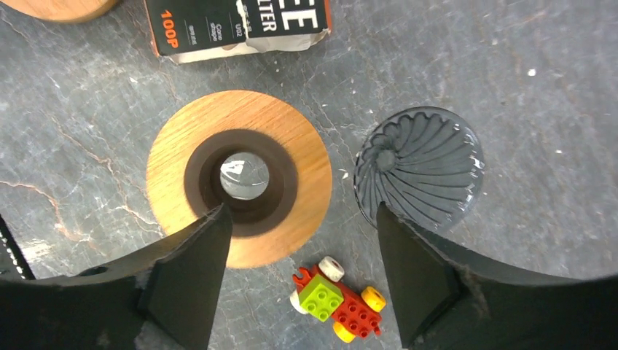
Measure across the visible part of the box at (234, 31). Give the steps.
True span ≈ 13.3 cm
Edge pixels: (151, 31), (329, 31)
Span in the image = 329 - 151 = 178 px
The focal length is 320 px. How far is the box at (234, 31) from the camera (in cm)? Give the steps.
Depth = focal length * true span / span in the image = 320 * 13.3 / 178 = 23.9 cm
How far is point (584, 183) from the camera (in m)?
0.368
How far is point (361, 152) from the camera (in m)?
0.240
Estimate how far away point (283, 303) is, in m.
0.355
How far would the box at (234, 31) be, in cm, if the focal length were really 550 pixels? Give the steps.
Depth = focal length * true span / span in the image = 550 * 13.3 / 178 = 41.1 cm
